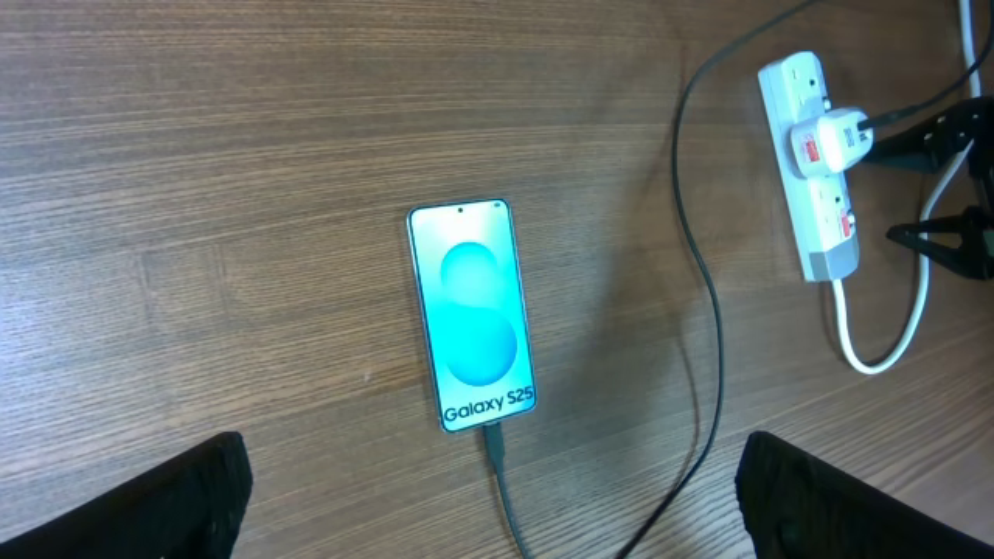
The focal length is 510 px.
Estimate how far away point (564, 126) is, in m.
0.367
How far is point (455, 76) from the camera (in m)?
0.333
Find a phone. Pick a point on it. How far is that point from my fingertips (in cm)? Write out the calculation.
Where the fingertips would meet: pixel (493, 459), depth ≈ 9.5 cm
Phone: pixel (463, 250), depth ≈ 32.6 cm
Forward = object depth − fingertip depth = 32.6 − 9.5 = 23.1 cm
Right of the fingertips ≈ -2.1 cm
Down from the fingertips ≈ -5.3 cm
Distance = √(forward² + right² + down²) = √(23.1² + (-2.1)² + (-5.3)²) = 23.8 cm
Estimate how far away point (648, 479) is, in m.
0.401
